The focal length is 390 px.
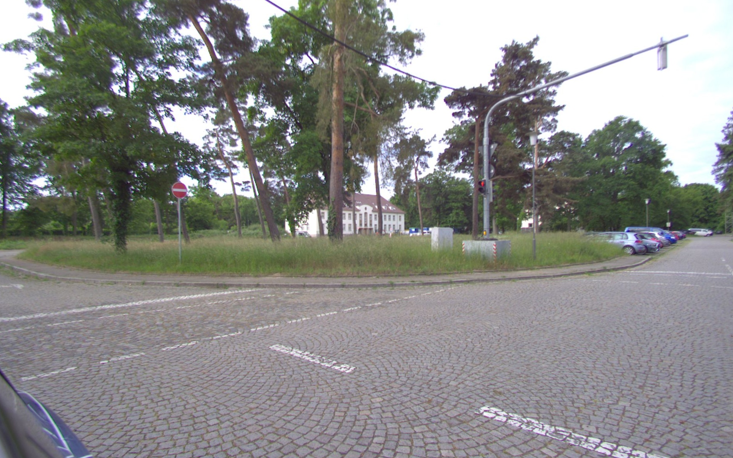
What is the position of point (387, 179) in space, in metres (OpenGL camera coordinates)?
(0.85, 1.94, -15.71)

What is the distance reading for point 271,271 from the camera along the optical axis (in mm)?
13337

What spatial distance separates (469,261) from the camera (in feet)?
48.2

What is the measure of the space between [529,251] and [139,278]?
594 inches

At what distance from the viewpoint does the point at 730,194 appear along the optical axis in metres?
72.5

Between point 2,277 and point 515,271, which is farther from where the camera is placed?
point 2,277

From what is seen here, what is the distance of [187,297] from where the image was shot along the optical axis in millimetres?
9933

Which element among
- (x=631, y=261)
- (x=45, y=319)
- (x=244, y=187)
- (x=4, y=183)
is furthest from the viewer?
(x=4, y=183)

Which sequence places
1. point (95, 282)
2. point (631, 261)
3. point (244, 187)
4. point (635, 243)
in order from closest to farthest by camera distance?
point (95, 282)
point (631, 261)
point (635, 243)
point (244, 187)

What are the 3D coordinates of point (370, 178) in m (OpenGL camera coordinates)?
(0.17, 2.41, -19.06)

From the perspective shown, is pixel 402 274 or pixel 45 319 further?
pixel 402 274

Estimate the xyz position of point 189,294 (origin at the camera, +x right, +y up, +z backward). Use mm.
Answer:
(-4748, -1695, -10412)

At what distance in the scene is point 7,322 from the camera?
22.5ft

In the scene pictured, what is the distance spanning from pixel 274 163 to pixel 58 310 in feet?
62.1

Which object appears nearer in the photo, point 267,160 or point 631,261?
point 631,261

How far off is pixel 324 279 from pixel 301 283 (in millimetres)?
1084

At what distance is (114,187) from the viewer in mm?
17400

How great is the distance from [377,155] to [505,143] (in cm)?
1434

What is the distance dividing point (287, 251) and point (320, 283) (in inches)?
119

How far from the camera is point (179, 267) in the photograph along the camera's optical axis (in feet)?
47.0

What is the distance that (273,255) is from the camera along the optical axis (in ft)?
46.1

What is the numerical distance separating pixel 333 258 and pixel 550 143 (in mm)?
76343

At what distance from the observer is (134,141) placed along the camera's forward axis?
15.6 m
